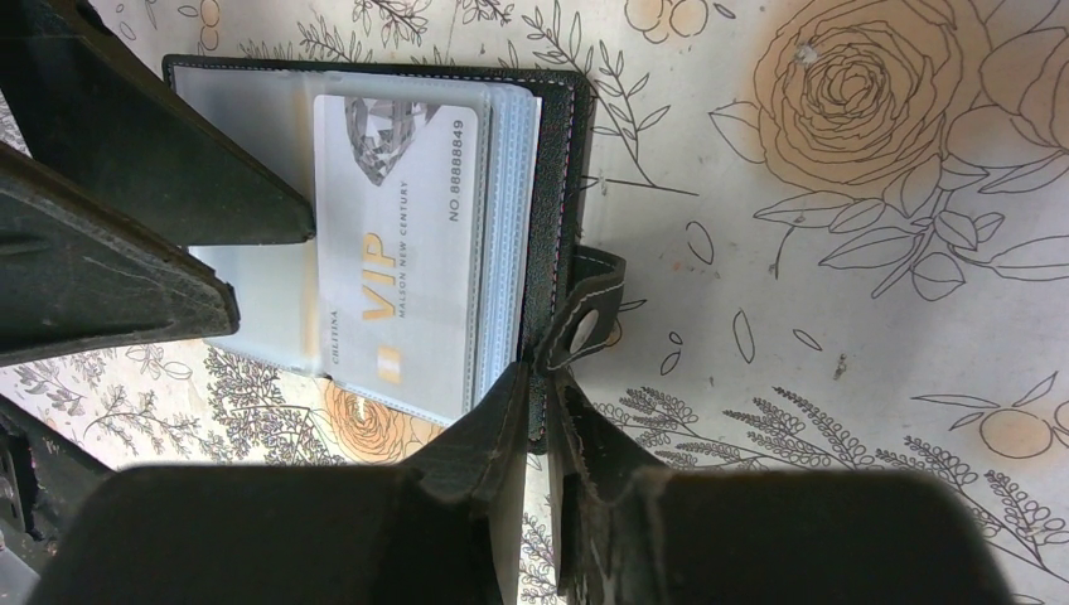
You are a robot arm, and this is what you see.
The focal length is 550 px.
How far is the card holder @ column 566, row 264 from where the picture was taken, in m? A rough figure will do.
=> 0.14m.
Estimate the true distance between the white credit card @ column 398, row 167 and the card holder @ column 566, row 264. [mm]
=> 52mm.
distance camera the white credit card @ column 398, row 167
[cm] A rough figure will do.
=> 15cm.
